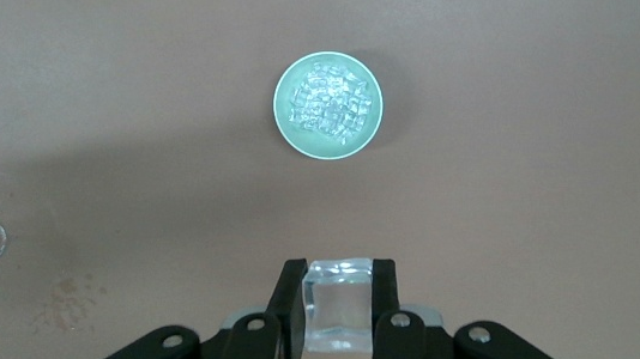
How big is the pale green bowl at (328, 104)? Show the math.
Real span ≈ 13.9 cm
Edge pixels: (272, 105), (384, 105)
Span in the image = 384 − 272 = 112 px
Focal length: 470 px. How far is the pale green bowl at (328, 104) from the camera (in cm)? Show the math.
Depth = focal length × real span / span in the image = 470 × 13.9 / 112 = 58.3 cm
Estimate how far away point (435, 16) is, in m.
0.606
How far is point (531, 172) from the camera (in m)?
0.641
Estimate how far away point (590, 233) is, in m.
0.656
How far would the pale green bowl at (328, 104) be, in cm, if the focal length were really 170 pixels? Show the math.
Depth = focal length × real span / span in the image = 170 × 13.9 / 112 = 21.1 cm
